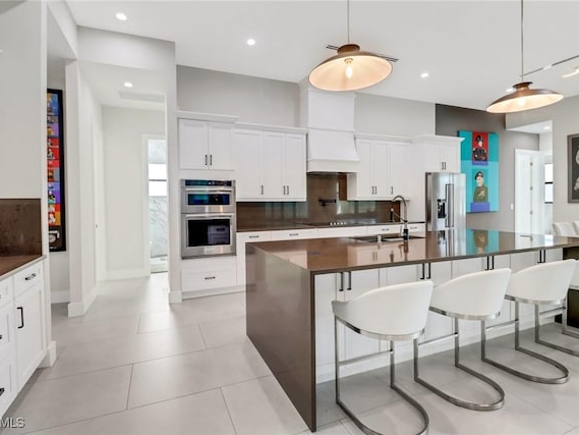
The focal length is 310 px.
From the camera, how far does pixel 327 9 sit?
3262mm

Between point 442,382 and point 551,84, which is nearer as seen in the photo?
point 442,382

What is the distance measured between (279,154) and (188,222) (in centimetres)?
175

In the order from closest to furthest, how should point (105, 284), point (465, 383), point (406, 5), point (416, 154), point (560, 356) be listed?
point (465, 383) < point (560, 356) < point (406, 5) < point (105, 284) < point (416, 154)

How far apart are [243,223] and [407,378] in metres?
3.26

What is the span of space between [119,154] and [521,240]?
5604mm

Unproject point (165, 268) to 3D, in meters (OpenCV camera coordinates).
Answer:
(-2.39, 0.98, 5.82)

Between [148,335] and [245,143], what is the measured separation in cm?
284

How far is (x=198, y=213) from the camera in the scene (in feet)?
13.3

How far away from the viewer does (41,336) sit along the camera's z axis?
7.23 feet

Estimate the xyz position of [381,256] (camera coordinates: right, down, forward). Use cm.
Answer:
(60, 25, 204)

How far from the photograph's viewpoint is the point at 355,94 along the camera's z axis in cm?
556

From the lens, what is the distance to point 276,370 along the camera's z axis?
7.25 ft

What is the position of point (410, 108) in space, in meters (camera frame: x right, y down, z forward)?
(2.39, -2.15, 6.16)

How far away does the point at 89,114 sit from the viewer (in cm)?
394

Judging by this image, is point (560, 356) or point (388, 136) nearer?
point (560, 356)

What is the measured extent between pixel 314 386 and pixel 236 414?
1.76 feet

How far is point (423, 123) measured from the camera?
628 centimetres

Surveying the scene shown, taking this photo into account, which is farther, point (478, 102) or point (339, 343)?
point (478, 102)

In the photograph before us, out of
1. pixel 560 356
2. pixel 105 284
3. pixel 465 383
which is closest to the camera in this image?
pixel 465 383

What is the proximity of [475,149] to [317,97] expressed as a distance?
159 inches

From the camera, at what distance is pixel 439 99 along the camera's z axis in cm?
614

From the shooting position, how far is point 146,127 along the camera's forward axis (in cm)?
527
